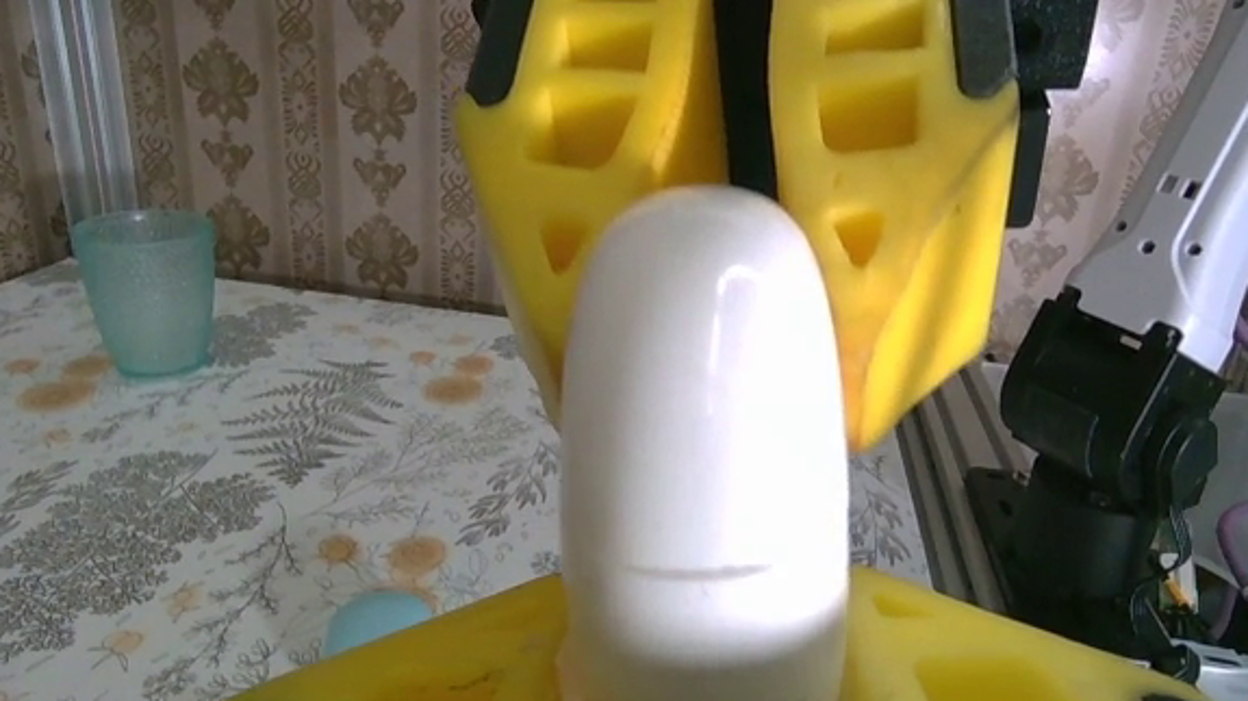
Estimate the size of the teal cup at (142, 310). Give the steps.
True span: about 11.1 cm
Endpoints: (142, 211), (142, 376)
Span in the image = 376 - 211 = 165 px
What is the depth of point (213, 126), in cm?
73.8
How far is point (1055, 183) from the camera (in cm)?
67.8
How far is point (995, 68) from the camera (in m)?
0.087
